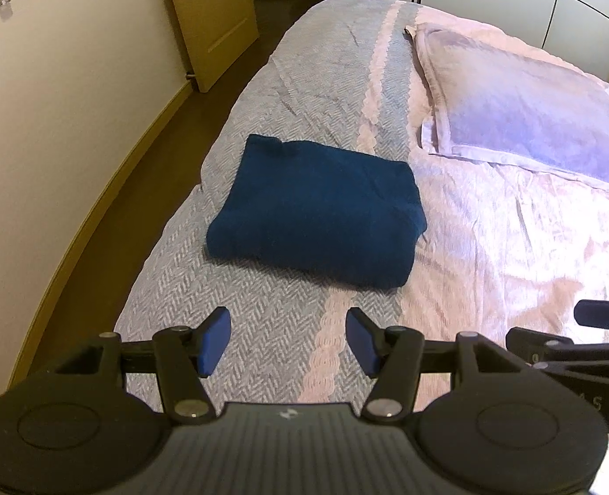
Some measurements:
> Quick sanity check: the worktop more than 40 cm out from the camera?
I don't see the worktop anywhere in the frame.
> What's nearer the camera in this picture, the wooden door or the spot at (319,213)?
the spot at (319,213)
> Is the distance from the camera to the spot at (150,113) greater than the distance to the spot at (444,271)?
yes
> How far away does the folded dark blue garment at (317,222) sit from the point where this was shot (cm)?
approximately 45.0 cm
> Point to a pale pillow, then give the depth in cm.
(533,130), 53.4 cm
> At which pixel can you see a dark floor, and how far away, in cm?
(127,200), 128.7 cm
